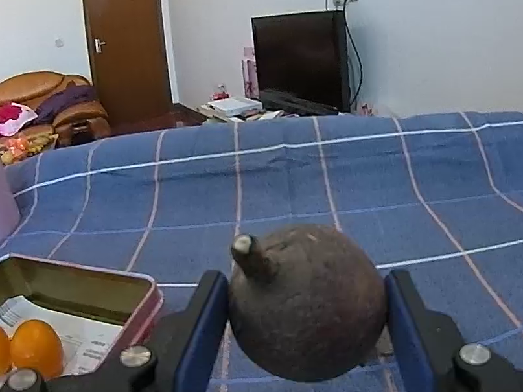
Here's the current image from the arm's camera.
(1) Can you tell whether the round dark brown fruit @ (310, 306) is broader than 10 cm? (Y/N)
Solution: N
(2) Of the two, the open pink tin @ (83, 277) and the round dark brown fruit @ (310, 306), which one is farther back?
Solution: the open pink tin
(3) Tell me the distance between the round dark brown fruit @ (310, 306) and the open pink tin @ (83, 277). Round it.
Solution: 19 cm
